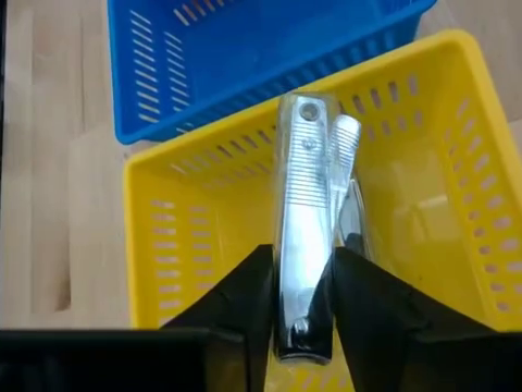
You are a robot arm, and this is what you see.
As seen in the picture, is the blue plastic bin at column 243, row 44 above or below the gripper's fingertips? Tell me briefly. In the picture, the blue plastic bin at column 243, row 44 is above the gripper's fingertips.
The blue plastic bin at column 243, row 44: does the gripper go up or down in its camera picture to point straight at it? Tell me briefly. Should be up.
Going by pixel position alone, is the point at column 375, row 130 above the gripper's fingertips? Yep.
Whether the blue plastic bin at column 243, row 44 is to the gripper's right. Nope.
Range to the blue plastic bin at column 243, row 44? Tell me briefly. Estimated at 21.9 cm.
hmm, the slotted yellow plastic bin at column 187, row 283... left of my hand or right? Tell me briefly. Left, as far as I can tell.
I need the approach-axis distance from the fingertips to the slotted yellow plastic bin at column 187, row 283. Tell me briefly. 5.5 cm more.
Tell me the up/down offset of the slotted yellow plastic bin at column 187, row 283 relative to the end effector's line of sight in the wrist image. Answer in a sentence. It's 4.6 cm down.
